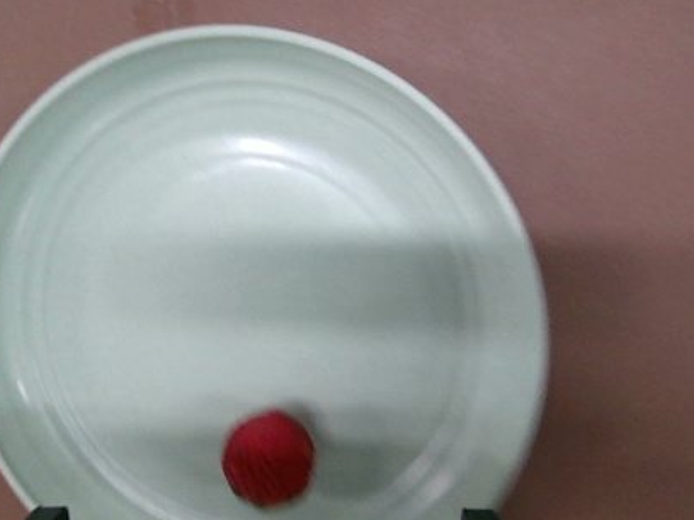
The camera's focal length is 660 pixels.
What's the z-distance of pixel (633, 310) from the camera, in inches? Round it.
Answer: Around 9in.
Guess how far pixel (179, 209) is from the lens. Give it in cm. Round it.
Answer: Around 23cm.
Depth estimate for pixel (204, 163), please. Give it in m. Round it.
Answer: Around 0.22m.
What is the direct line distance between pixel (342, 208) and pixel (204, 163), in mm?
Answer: Around 49mm.
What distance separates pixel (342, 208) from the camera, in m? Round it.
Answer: Around 0.22m.
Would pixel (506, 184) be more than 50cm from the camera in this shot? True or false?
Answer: False.
